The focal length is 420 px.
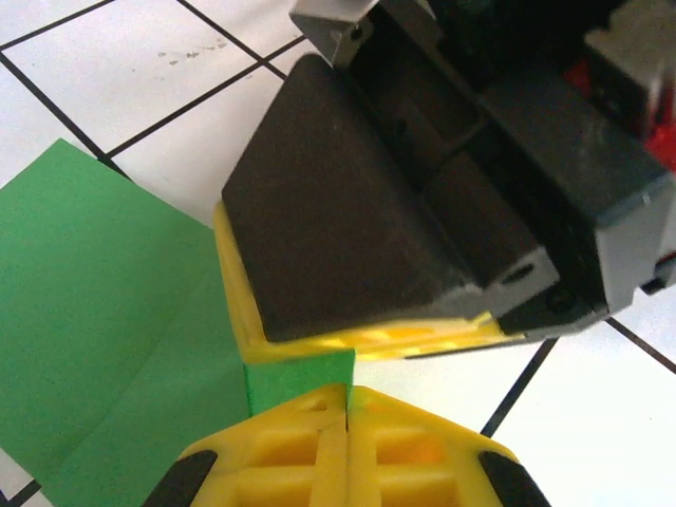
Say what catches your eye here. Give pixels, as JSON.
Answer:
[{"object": "paper", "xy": [301, 381]}]

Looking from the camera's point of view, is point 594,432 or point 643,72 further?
point 594,432

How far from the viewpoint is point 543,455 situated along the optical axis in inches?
5.85

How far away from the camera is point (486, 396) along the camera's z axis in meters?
0.16

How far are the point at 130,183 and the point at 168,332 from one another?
0.07m

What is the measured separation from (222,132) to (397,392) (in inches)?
5.77

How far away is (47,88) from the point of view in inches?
8.36

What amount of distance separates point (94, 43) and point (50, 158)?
82 millimetres

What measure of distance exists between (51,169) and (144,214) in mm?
52

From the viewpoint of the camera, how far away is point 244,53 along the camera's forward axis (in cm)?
23.4

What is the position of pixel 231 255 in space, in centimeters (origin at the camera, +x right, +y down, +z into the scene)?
(-2.1, 0.0, 8.5)

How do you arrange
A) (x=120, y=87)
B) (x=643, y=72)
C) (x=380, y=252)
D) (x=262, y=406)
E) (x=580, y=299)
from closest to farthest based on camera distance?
1. (x=643, y=72)
2. (x=380, y=252)
3. (x=580, y=299)
4. (x=262, y=406)
5. (x=120, y=87)

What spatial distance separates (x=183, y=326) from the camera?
0.16 m

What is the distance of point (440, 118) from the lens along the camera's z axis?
71mm

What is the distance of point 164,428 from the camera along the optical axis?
0.474 ft

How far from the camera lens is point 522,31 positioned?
0.165 feet

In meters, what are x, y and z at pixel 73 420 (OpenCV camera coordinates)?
(-0.091, 0.057, 0.143)
